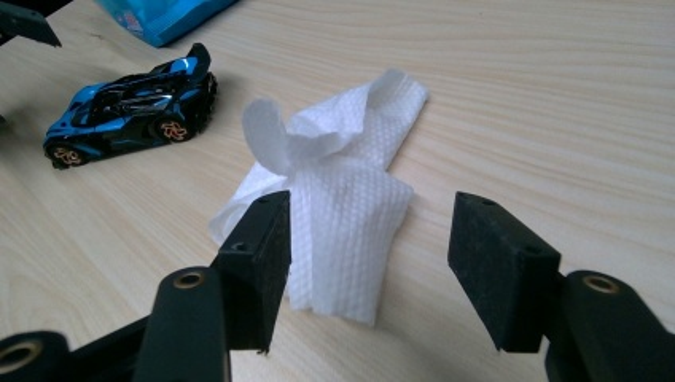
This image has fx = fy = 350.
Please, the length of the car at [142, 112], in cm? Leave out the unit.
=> 13.1
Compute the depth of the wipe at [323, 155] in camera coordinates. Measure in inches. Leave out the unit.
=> 6.6
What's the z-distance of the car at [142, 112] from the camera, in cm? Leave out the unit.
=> 23.5
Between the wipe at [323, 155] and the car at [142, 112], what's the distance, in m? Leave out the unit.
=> 0.148
